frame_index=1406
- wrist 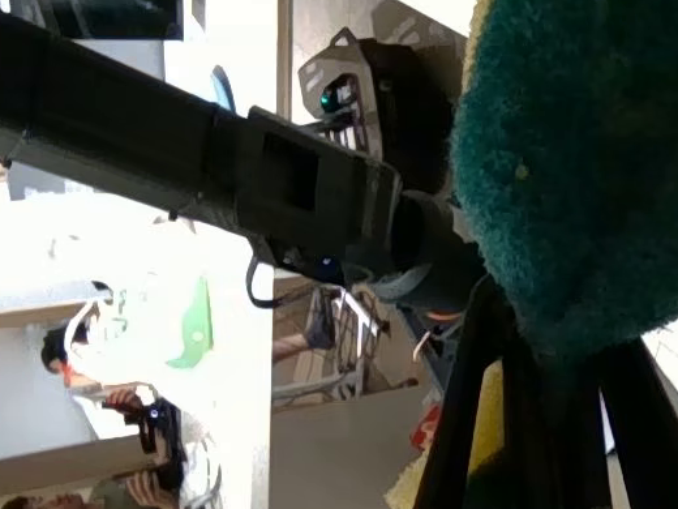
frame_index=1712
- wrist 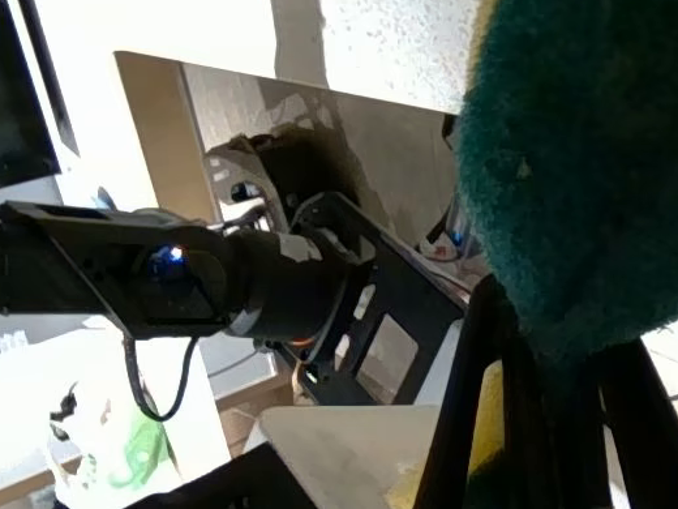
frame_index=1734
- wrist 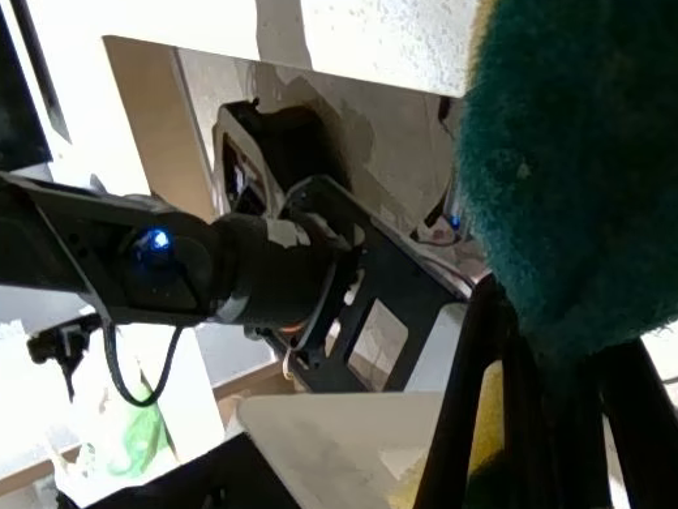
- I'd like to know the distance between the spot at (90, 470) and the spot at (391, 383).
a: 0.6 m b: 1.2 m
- b
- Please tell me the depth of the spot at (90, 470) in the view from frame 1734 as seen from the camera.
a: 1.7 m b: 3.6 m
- a
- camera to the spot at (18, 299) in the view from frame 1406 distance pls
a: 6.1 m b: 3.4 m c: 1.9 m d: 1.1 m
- b
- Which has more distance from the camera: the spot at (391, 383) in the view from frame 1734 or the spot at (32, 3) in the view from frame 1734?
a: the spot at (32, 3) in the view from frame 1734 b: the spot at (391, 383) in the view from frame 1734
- a
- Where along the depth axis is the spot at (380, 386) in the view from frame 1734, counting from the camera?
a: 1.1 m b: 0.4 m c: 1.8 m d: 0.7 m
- d
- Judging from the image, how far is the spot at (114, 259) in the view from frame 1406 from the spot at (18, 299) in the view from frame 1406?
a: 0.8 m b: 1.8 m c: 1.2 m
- b
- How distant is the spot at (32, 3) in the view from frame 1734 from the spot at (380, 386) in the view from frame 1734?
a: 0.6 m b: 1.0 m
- b
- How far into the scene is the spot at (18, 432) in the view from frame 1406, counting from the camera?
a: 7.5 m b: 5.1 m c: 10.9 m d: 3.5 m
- b
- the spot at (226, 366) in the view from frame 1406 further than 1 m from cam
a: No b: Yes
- b
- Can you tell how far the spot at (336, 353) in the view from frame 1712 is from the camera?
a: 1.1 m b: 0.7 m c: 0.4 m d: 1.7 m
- b
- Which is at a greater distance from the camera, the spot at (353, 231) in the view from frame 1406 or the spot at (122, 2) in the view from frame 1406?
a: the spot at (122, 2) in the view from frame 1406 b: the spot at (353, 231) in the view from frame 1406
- a
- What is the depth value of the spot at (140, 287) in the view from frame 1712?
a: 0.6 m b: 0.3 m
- a
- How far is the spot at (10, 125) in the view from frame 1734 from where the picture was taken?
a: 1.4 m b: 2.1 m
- a
